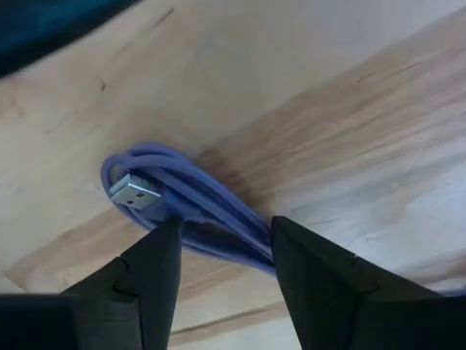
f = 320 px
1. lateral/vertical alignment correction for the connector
3.1 cm left, 1.5 cm up
